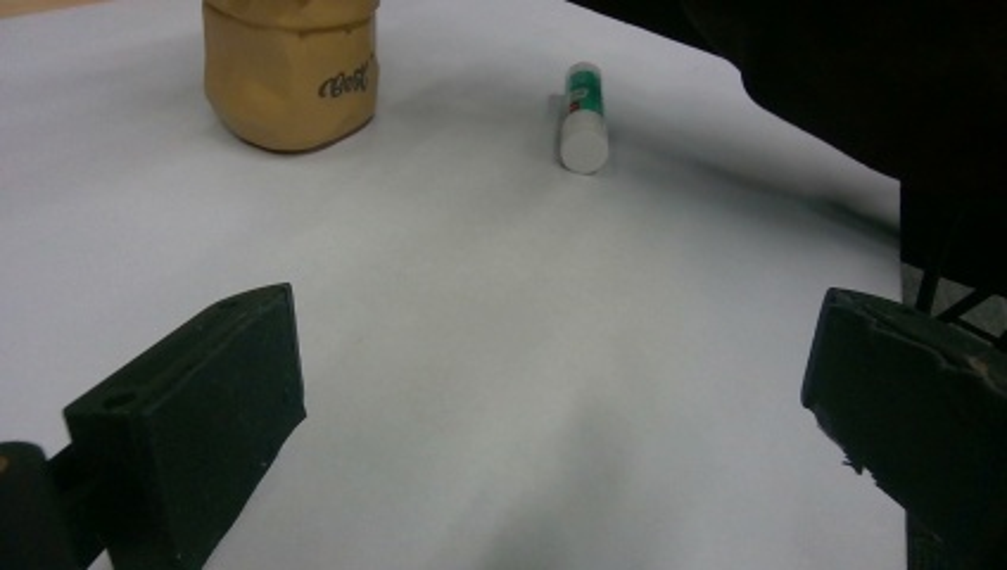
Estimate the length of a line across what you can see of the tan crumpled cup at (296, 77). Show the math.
Physical size ≈ 7.9 cm
Edges: (205, 77), (376, 77)
Size in the image = 376 - 205 = 171 px
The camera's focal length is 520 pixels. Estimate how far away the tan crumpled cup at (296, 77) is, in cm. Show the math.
Distance from the camera = focal length · physical size / size in the image = 520 · 7.9 / 171 = 24.0 cm
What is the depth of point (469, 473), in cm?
15.8
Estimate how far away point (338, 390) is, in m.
0.170
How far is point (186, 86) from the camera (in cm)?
28.2
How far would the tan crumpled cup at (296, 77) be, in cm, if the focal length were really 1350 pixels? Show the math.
Distance from the camera = focal length · physical size / size in the image = 1350 · 7.9 / 171 = 62.4 cm
